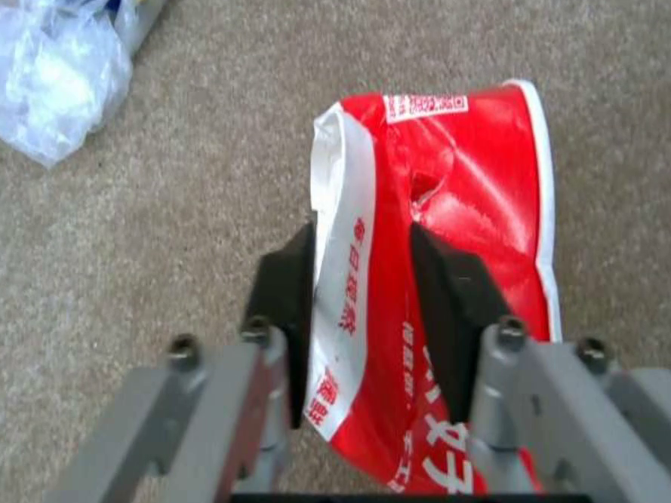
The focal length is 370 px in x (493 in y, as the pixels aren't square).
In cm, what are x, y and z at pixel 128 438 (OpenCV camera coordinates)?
(-3.7, 2.5, 6.4)

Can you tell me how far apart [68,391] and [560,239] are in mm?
274

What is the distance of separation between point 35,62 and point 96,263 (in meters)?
0.094

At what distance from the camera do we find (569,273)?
185 mm

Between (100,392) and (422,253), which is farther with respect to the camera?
(100,392)

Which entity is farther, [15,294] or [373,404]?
[15,294]

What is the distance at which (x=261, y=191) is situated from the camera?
221 mm

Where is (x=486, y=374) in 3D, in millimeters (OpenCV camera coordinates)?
(35, 22, 85)

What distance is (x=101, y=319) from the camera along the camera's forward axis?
0.687 ft

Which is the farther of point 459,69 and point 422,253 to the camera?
point 459,69

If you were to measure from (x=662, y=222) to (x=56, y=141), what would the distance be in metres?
0.341

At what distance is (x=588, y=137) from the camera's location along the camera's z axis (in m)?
0.205

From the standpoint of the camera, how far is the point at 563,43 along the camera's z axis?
0.737 feet

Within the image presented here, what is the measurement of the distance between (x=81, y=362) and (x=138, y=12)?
17.4 cm

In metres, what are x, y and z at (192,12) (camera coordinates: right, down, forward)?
(-0.107, -0.135, 0.272)

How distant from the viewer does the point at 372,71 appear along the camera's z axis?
236 millimetres

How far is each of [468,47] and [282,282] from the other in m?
0.195

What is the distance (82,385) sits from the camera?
0.654ft

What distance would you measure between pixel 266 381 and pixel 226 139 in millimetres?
181

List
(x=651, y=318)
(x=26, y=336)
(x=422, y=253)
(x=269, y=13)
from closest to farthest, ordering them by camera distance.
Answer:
1. (x=422, y=253)
2. (x=651, y=318)
3. (x=26, y=336)
4. (x=269, y=13)

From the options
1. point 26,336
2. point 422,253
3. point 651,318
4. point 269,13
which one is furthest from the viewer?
point 269,13

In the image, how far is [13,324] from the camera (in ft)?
0.708

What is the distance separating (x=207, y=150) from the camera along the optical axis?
235 mm
